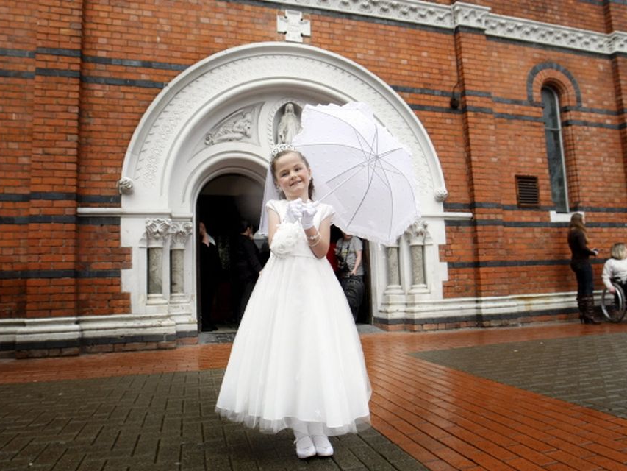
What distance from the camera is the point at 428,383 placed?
436 cm

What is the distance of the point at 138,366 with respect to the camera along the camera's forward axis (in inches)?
215

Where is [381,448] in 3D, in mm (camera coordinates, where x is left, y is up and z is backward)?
(-401, -1247, -2744)

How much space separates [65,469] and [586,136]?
34.6ft

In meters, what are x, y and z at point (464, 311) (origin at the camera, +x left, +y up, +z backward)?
(-2.66, -1.33, -8.19)

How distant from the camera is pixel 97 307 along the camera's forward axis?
21.4ft

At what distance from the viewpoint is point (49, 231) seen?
6.29 m

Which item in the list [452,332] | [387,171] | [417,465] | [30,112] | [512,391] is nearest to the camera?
[417,465]

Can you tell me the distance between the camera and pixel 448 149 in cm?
847

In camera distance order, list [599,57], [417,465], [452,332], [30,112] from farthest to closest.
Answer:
1. [599,57]
2. [452,332]
3. [30,112]
4. [417,465]

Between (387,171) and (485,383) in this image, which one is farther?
(485,383)

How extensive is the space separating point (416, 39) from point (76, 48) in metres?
5.66

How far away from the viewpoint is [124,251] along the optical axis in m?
6.70

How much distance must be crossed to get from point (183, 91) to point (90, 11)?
1.73 m

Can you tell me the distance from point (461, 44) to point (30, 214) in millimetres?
7675

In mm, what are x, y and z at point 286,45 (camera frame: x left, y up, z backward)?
(446, 3130, -7739)

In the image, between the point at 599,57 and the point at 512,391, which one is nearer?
the point at 512,391

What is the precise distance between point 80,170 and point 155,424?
4553 mm

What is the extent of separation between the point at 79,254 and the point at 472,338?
19.0 feet

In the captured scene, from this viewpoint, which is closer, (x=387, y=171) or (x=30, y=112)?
(x=387, y=171)

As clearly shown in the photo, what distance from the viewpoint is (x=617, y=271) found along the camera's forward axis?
8610 mm

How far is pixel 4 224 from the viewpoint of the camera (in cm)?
629

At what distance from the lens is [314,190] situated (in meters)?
3.12
